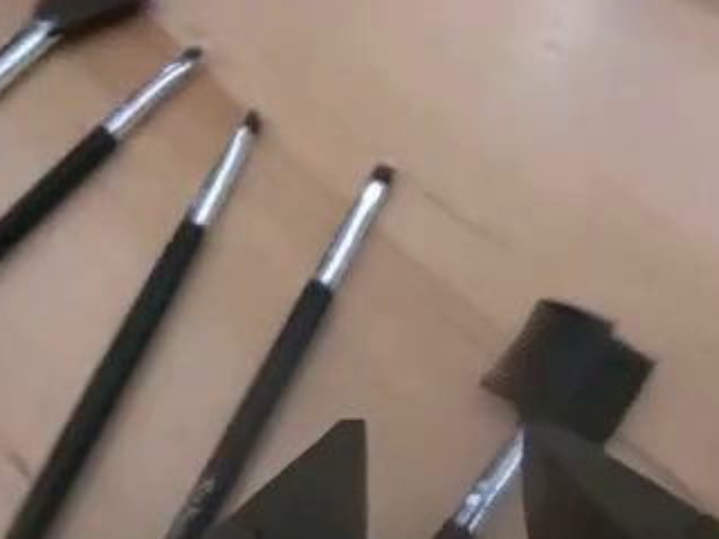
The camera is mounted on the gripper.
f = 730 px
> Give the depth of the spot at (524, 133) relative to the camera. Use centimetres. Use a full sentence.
The spot at (524, 133) has a depth from the camera of 17.6 cm.
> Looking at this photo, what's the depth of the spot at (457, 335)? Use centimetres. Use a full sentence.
The z-distance from the camera to the spot at (457, 335) is 14.6 cm.
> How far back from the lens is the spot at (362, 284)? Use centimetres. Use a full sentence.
The camera is separated from the spot at (362, 284) by 15.5 cm.
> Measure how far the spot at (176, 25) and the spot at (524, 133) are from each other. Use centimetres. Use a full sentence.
Measured in 3D, the distance from the spot at (176, 25) to the spot at (524, 133) is 10.5 cm.
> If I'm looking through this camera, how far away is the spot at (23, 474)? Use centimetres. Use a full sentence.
Along the camera's viewing axis, the spot at (23, 474) is 13.8 cm out.
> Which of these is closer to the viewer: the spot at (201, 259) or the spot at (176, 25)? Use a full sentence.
The spot at (201, 259) and the spot at (176, 25) differ in depth, and the closer of them is the spot at (201, 259).
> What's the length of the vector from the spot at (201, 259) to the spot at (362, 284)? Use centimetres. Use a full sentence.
Going straight from the spot at (201, 259) to the spot at (362, 284) covers 3.7 cm.
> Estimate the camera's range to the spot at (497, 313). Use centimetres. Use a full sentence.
Seen from the camera, the spot at (497, 313) lies at a depth of 14.8 cm.
